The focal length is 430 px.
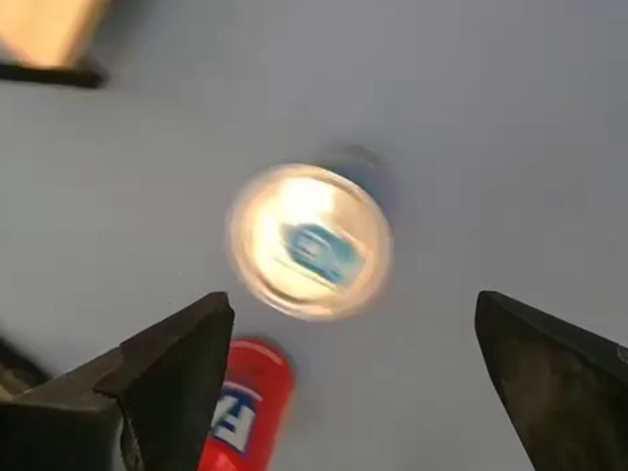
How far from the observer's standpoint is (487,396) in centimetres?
29.1

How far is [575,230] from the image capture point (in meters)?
0.26

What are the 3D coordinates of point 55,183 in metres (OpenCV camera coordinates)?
(-0.173, -0.035, 0.285)

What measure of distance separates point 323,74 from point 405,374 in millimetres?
202

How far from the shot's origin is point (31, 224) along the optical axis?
295 millimetres

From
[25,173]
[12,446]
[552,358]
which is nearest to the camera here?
[12,446]

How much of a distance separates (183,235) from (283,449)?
0.573 feet

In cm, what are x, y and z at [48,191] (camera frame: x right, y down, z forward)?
(-17.9, -3.0, 28.7)

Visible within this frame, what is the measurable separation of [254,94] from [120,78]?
0.278 ft

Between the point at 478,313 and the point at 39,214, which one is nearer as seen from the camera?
the point at 478,313

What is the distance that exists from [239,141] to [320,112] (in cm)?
5.3

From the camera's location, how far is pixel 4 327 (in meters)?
0.32

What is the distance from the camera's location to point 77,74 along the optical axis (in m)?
0.24

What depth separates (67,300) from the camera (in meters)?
0.31

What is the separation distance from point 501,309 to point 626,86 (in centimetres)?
21.8

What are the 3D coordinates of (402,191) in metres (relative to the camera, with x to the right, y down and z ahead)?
(0.054, -0.027, 0.263)

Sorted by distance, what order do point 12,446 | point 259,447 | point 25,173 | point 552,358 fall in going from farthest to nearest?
1. point 25,173
2. point 259,447
3. point 552,358
4. point 12,446

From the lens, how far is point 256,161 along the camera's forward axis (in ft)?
0.88

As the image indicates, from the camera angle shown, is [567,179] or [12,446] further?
[567,179]

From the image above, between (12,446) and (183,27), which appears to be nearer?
(12,446)

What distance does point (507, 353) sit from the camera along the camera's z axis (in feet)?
0.30

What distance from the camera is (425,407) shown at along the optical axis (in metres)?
0.30

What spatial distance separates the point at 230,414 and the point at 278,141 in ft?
0.53
